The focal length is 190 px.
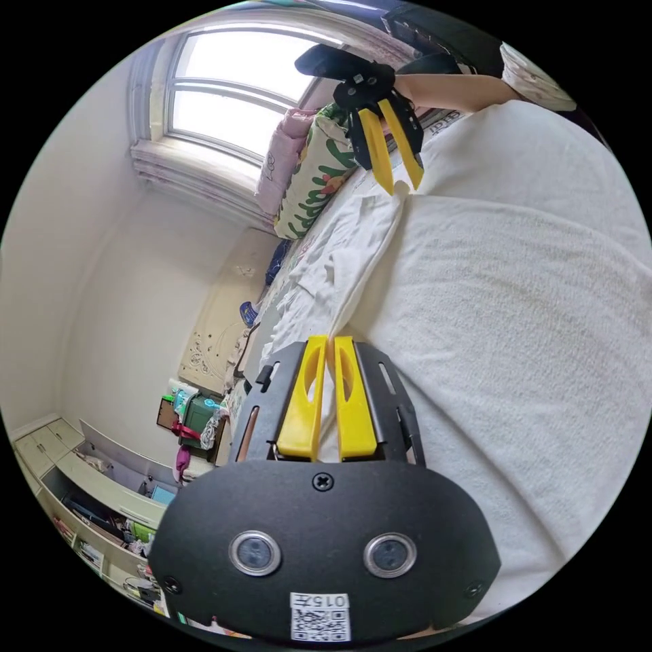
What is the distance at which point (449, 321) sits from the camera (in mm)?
115

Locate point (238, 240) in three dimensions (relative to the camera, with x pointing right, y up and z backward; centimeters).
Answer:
(-134.5, 133.4, -240.1)

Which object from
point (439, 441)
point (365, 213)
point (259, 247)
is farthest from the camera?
point (259, 247)

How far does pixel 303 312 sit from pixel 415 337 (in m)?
0.32

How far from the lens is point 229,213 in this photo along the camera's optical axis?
2.09m

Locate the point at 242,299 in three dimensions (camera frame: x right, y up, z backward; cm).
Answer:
(-116.1, 43.7, -233.0)

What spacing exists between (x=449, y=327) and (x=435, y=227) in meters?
0.11

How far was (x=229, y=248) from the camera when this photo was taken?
2342 millimetres

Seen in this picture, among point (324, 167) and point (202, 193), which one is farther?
point (202, 193)

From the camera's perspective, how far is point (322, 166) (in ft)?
2.73

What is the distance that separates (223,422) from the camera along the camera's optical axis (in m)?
1.57

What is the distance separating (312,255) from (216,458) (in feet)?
6.59

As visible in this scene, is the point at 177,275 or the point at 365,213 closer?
the point at 365,213

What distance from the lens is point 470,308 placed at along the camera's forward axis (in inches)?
4.06

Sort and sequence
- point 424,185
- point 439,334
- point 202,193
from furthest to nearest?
point 202,193 > point 424,185 > point 439,334

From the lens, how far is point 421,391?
0.12 m

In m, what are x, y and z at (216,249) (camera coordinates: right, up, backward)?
(-1.601, 1.161, -2.248)

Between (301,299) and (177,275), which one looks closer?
(301,299)

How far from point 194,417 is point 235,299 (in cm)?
151.8

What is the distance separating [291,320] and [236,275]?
7.621 feet

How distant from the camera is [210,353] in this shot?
208.6cm

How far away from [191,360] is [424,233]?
2606mm

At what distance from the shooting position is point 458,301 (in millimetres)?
114
